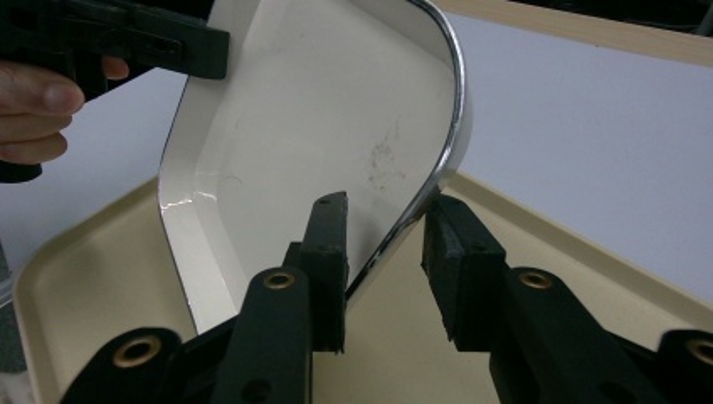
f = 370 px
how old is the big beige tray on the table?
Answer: i can't tell how old it is from the photo.
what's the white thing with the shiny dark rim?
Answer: a shallow metal tray
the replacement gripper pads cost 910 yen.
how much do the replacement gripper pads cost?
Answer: they cost 910 yen.
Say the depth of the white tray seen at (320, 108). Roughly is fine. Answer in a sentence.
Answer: That's 6 inches.
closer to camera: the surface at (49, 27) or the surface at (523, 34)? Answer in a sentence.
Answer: The surface at (49, 27) is closer to the camera.
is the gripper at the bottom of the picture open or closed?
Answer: it's open, with a gap between its two jaws.
